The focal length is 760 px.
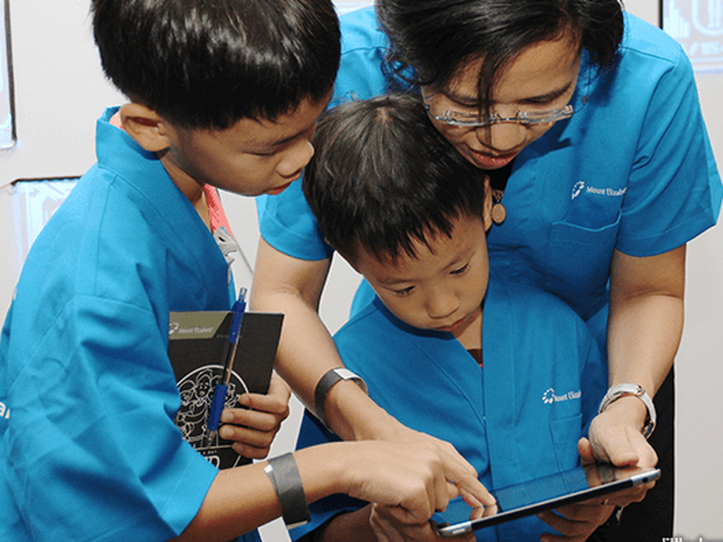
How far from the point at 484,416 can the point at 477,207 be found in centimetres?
29

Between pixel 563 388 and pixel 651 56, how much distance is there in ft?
1.60

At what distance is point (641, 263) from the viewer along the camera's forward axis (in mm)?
1178

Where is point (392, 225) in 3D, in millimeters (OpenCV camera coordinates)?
(38, -57, 950)

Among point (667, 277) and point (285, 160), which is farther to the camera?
point (667, 277)

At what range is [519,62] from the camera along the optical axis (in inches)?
34.5

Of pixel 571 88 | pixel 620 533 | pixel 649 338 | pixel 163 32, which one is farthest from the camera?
pixel 620 533

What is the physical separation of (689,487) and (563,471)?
5.36 ft

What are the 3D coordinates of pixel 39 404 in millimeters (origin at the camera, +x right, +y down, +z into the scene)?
(-280, 116, 652)

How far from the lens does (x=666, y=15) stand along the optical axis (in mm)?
2186

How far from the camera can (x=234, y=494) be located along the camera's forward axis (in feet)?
2.28

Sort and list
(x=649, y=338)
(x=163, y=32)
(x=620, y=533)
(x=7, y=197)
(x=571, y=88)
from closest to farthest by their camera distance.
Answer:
1. (x=163, y=32)
2. (x=571, y=88)
3. (x=649, y=338)
4. (x=620, y=533)
5. (x=7, y=197)

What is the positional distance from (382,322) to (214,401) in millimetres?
362

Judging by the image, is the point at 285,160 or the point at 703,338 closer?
the point at 285,160

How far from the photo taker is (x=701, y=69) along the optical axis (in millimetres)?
2215

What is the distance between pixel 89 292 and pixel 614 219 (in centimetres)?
78

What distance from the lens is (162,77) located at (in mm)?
695

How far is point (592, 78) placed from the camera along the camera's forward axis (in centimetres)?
107

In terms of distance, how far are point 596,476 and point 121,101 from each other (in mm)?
1745

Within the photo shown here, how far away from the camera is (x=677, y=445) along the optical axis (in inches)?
93.4

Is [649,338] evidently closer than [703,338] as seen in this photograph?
Yes

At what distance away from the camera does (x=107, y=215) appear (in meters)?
0.71

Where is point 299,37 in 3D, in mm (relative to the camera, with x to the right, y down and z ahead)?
(-59, -220, 719)
